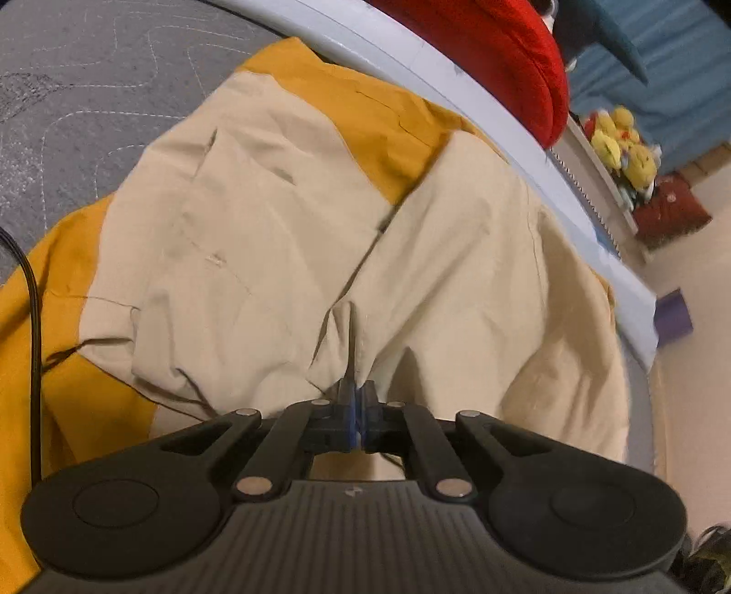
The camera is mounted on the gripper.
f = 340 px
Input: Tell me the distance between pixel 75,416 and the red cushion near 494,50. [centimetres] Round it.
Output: About 58 cm
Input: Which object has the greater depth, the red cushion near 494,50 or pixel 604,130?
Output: Pixel 604,130
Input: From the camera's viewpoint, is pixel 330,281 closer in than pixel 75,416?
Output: No
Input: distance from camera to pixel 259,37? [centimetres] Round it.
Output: About 25 cm
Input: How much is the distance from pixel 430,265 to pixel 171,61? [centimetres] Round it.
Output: About 25 cm
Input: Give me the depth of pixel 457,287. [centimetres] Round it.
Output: About 18 cm
